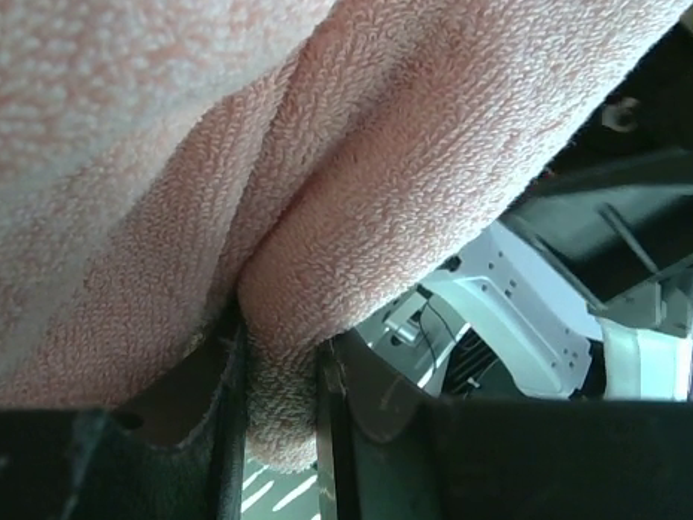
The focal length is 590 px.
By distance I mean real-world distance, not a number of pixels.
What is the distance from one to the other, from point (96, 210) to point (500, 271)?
0.410m

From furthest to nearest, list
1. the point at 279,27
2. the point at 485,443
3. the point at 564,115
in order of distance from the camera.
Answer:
the point at 564,115 → the point at 279,27 → the point at 485,443

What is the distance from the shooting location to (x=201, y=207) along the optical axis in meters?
0.107

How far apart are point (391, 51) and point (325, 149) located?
0.022 m

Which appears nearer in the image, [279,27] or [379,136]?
[279,27]

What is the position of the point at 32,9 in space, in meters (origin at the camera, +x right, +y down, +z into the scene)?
(-0.035, -0.028, 0.061)

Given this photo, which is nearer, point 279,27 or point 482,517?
point 482,517

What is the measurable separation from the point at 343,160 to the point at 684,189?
0.164 metres

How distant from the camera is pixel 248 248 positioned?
12.2 centimetres

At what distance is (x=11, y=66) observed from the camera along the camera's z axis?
6.3 cm

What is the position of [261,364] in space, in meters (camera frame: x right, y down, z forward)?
(-0.019, 0.023, 0.127)

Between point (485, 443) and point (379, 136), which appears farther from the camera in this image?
point (379, 136)

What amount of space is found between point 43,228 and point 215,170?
31 millimetres

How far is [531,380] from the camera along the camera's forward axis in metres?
0.499

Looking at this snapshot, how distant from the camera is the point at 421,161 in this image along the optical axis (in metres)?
0.109

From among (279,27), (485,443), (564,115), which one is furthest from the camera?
(564,115)

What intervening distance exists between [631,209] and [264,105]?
0.180 metres

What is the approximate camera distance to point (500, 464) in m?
0.040

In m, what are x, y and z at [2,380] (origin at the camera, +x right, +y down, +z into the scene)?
(-0.061, 0.022, 0.100)

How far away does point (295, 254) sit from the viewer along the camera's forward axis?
11.8 centimetres

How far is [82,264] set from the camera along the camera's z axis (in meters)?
0.098

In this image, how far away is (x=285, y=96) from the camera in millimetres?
106

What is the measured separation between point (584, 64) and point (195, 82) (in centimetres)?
6.9
